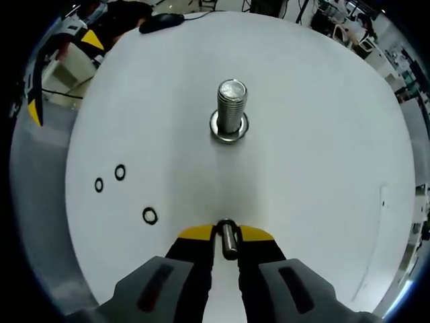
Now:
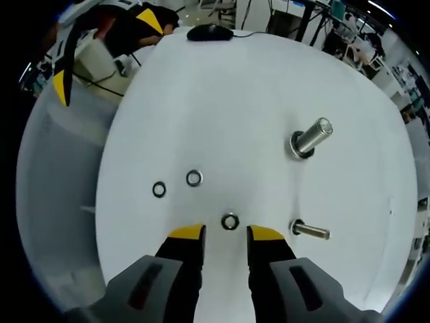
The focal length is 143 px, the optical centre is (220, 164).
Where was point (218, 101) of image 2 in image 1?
[148, 91]
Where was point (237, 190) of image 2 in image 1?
[156, 183]
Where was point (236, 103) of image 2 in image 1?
[164, 89]
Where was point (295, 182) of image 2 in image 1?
[225, 171]
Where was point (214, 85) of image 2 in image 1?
[148, 75]
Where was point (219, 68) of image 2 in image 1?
[158, 56]
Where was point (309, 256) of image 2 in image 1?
hidden
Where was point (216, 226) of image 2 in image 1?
[141, 219]
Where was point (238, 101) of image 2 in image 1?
[167, 86]
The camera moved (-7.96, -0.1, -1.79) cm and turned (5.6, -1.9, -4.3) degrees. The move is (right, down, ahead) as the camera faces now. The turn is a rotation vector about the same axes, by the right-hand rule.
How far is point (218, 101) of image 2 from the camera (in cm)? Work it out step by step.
Match in image 1: (148, 91)
Lens distortion: too large to triangulate
Depth ≈ 18.2 cm
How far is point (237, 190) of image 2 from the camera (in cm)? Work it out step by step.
Match in image 1: (156, 183)
Lens distortion: too large to triangulate
Depth ≈ 15.0 cm
